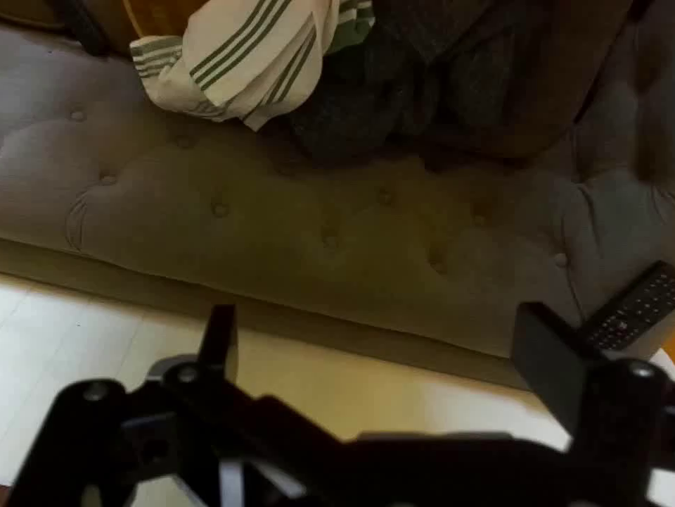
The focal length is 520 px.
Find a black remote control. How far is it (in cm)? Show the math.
Pixel: (641, 307)
Endpoints: (623, 288), (653, 326)
Apparent size = sqrt((653 - 623)^2 + (326 - 288)^2) = 48 px
Real size: about 6.0 cm
Distance from the camera = focal length * real size / apparent size = 520 * 6.0 / 48 = 65.0 cm
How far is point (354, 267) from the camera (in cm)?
70.3
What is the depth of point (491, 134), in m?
0.797
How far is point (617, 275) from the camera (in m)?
0.656
